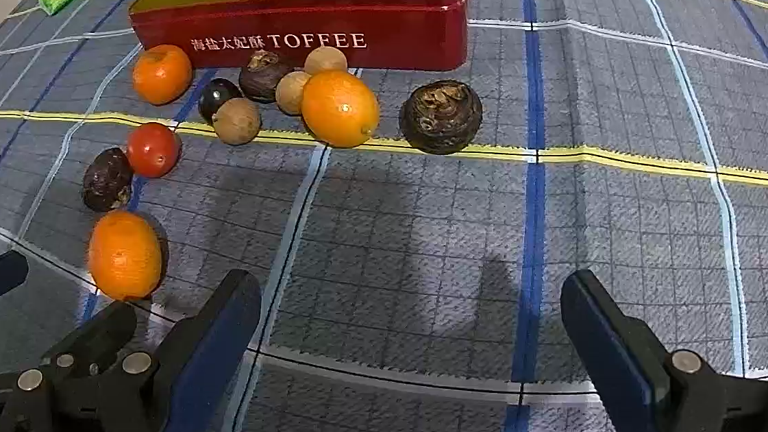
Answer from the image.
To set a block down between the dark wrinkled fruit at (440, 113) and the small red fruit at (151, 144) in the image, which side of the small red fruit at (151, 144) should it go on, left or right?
right
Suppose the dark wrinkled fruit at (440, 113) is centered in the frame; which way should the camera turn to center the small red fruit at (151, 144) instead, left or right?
left
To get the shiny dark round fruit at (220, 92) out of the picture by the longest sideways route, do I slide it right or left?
right
